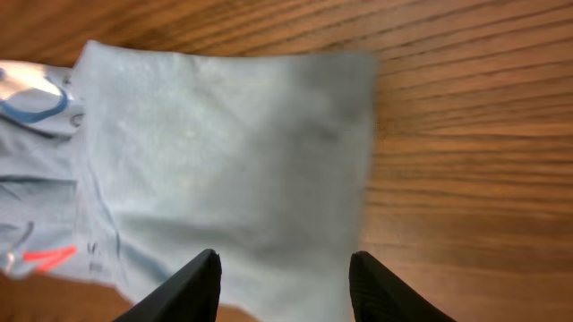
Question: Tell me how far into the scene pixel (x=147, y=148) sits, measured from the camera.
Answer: 20.7 cm

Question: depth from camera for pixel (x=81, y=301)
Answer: 27.4 cm

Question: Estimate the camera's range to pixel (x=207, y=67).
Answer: 18.6 cm

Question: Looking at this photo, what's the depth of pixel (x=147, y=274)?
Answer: 23.7 cm

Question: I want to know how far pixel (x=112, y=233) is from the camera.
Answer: 23.6 cm

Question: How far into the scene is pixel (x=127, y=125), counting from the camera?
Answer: 20.6 cm

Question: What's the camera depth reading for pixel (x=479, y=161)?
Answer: 16.5 cm

